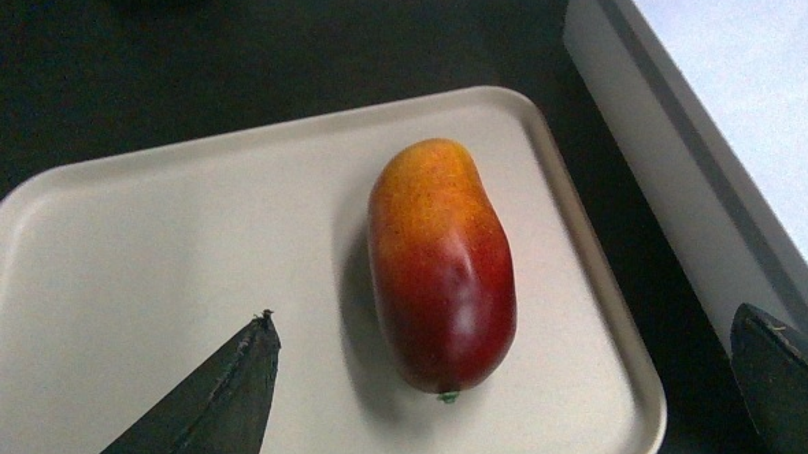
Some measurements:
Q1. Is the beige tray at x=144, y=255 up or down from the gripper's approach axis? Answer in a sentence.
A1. To aim directly at the beige tray at x=144, y=255, the end effector must shift, in its own frame, down.

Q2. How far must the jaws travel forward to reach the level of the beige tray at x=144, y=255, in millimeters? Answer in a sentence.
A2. The remaining forward travel before the fingers are even with the beige tray at x=144, y=255 is 163 mm.

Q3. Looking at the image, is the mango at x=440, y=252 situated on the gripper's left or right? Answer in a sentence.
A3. To grasp the mango at x=440, y=252, the jaws have to slide left.

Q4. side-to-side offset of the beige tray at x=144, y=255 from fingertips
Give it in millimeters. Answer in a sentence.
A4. Compared with the fingertips, the beige tray at x=144, y=255 sits off to the side by 169 mm left.

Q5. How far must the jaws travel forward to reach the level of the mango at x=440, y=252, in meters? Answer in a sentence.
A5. The forward distance from the fingertips along the gripper's pointing direction to the mango at x=440, y=252 is 0.102 m.

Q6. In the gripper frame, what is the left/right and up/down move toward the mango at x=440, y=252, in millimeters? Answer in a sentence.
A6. The in-plane displacement from the gripper axis to the mango at x=440, y=252 amounts to 12 mm left and 51 mm down.

